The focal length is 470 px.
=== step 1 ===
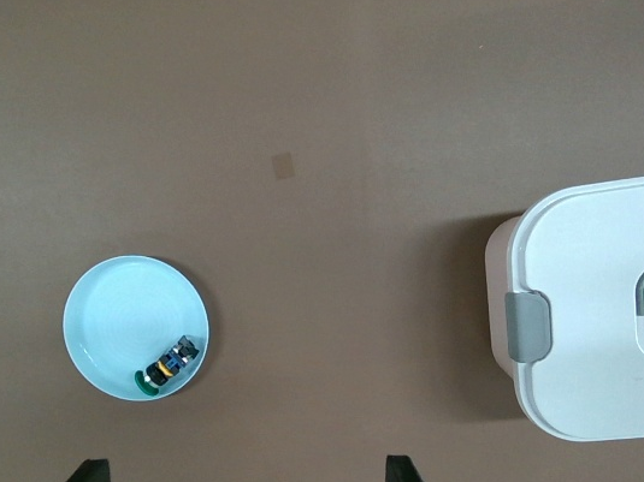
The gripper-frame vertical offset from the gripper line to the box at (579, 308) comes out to 0.024 meters up.
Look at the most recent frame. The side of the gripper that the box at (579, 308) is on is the right.
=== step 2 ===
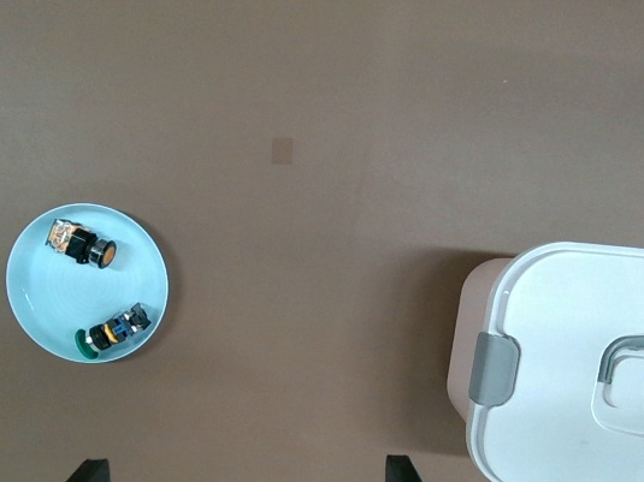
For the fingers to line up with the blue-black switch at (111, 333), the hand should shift 0.179 meters left.
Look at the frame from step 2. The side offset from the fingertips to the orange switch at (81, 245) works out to 0.210 meters left.
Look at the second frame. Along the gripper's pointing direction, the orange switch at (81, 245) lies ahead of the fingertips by 0.356 meters.
